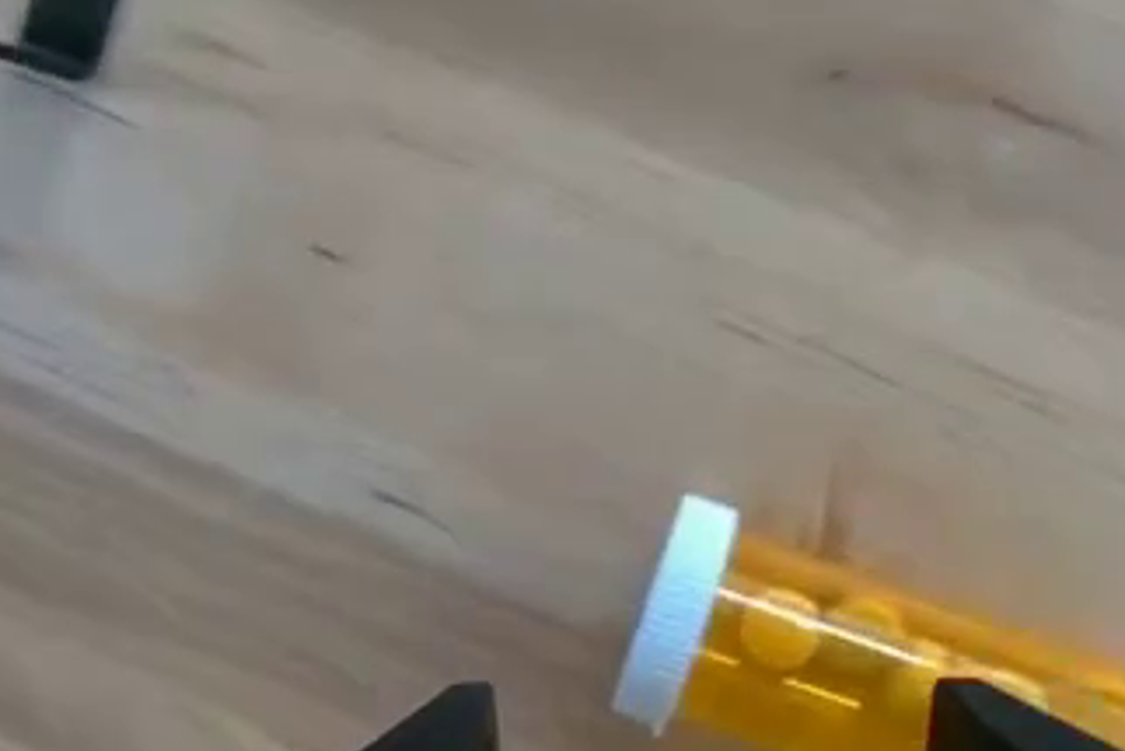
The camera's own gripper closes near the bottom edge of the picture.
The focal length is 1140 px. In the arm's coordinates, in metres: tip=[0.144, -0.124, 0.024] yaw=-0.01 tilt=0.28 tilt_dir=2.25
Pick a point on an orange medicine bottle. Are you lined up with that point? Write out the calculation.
Orange medicine bottle: at (826, 661)
Going straight down, the gripper lands at: (756, 650)
Offset right in the picture ≈ 0.008 m
Offset up in the picture ≈ -0.001 m
Picture right, in the arm's axes = (cos(yaw), sin(yaw)) = (cos(-0.01), sin(-0.01)) = (1.000, -0.010)
Picture up, in the arm's axes = (-sin(yaw), cos(yaw)) = (0.010, 1.000)
Move = offset right × picture right + offset up × picture up = 0.008 × (1.000, -0.010) + (-0.001) × (0.010, 1.000) = (0.008, -0.001) m
Target = tip + move = (0.144, -0.124) + (0.008, -0.001) = (0.152, -0.125) m
Length of the move = √(0.008² + (-0.001)²) = 0.008 m
Lined up (within 0.02 m)? 0.008 < 0.02, so yes
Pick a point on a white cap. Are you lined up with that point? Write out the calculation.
White cap: at (683, 613)
Going straight down, the gripper lands at: (756, 650)
Offset right in the picture ≈ -0.007 m
Offset up in the picture ≈ 0.008 m
Picture right, in the arm's axes = (cos(yaw), sin(yaw)) = (cos(-0.01), sin(-0.01)) = (1.000, -0.010)
Picture up, in the arm's axes = (-sin(yaw), cos(yaw)) = (0.010, 1.000)
Move = offset right × picture right + offset up × picture up = -0.007 × (1.000, -0.010) + 0.008 × (0.010, 1.000) = (-0.007, 0.008) m
Target = tip + move = (0.144, -0.124) + (-0.007, 0.008) = (0.137, -0.116) m
Length of the move = √((-0.007)² + 0.008²) = 0.011 m
Lined up (within 0.02 m)? 0.011 < 0.02, so yes
